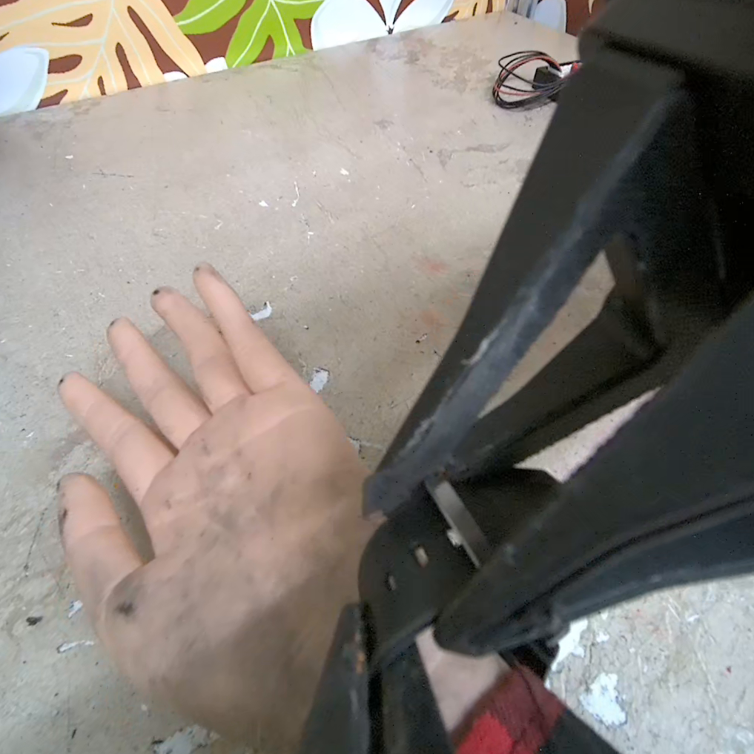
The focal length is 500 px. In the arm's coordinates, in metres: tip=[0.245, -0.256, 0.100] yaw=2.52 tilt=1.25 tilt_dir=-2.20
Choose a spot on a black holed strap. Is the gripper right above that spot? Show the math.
Black holed strap: at (410, 562)
Spot straight below the gripper: (377, 633)
Gap right in the image ≈ 0.005 m
Gap up in the image ≈ 0.006 m
Image right, in the arm's axes = (cos(yaw), sin(yaw)) = (cos(2.52), sin(2.52)) = (-0.813, 0.582)
Image up, in the arm's axes = (-sin(yaw), cos(yaw)) = (-0.582, -0.813)
Move = gap right × image right + gap up × image up = 0.005 × (-0.813, 0.582) + 0.006 × (-0.582, -0.813) = (-0.008, -0.002) m
New position = tip + move = (0.245, -0.256) + (-0.008, -0.002) = (0.237, -0.258) m
Length of the move = √((-0.008)² + (-0.002)²) = 0.008 m
Lined up (within 0.02 m)? 0.008 < 0.02, so yes
